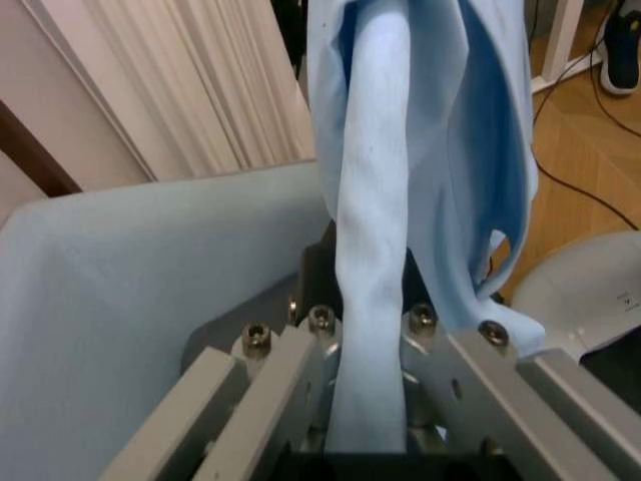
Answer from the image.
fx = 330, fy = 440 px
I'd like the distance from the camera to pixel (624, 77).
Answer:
I'd say 132.4 cm.
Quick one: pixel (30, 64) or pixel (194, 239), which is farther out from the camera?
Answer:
pixel (30, 64)
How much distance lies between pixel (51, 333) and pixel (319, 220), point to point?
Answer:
roughly 48.3 cm
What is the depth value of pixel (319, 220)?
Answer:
I'd say 69.0 cm.
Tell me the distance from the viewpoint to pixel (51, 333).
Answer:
That's 51.0 cm.
